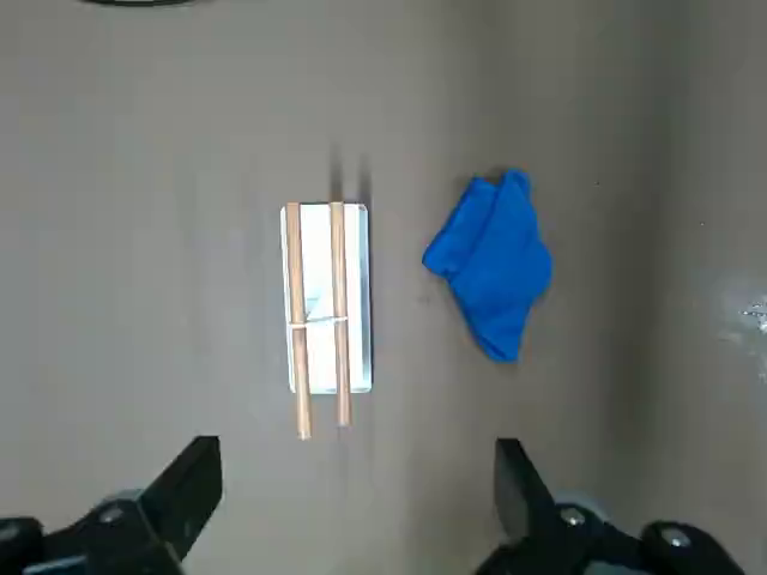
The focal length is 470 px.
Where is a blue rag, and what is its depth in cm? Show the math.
Location: (488, 252)
Opposite edges: (465, 318), (525, 176)
Apparent size = √((525 − 465)² + (318 − 176)²) = 154 px
Real size ≈ 18.8 cm
Depth = focal length × real size ÷ apparent size = 470 × 18.8 ÷ 154 = 57.4 cm
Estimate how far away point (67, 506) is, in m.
0.639
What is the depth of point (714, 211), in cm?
57.2
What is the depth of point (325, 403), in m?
0.614
